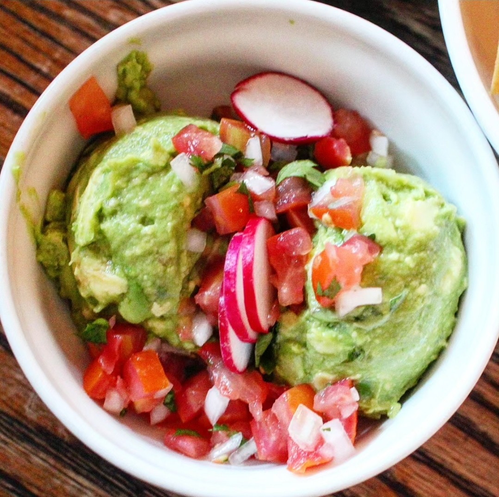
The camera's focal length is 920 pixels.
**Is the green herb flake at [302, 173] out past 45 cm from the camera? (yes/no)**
No

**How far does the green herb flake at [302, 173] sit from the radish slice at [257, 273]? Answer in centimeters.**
2.9 cm

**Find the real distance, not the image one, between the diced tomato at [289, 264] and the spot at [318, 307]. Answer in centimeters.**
1.4 cm

